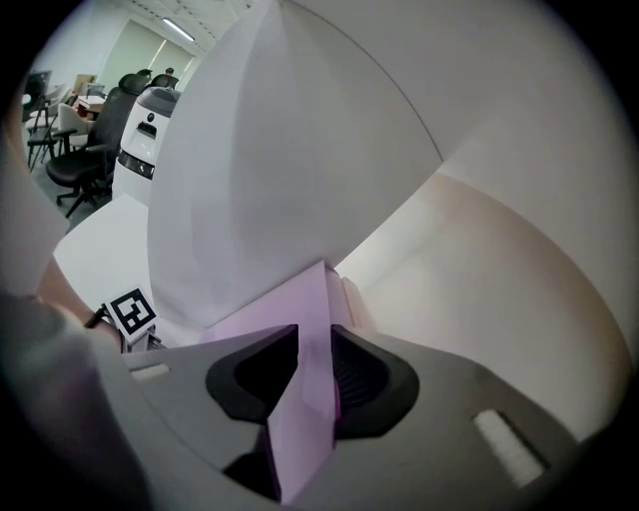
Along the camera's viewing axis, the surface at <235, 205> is 4.9 inches out.
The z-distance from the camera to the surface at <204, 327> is 10.2 inches.
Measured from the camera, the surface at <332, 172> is 4.7 inches away.
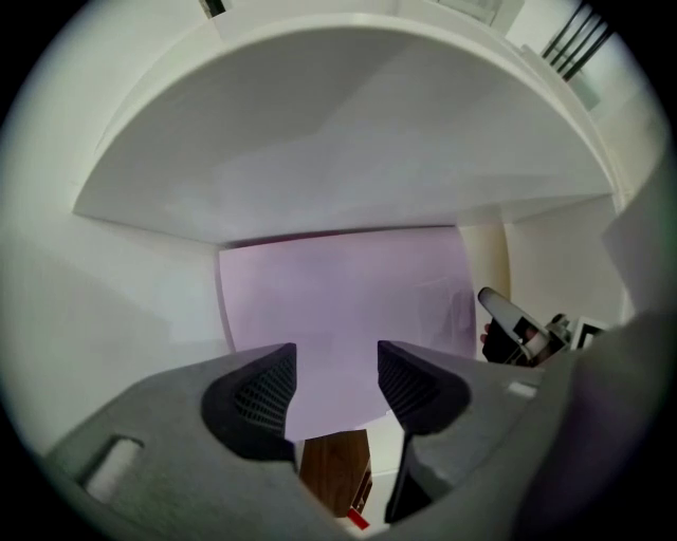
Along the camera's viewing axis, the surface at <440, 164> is 2.5 inches out.
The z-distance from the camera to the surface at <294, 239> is 6.8 inches.
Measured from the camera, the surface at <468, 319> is 7.8 inches away.
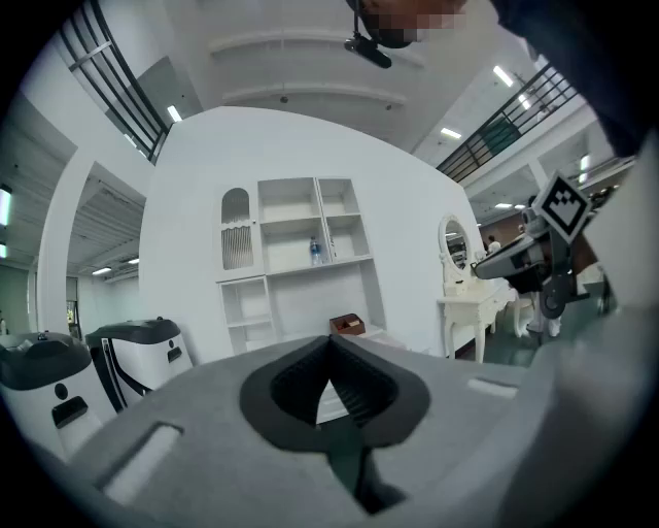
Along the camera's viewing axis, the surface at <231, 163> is 46.2 inches out.
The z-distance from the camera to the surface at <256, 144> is 49.4 inches.
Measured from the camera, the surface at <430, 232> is 57.4 inches away.
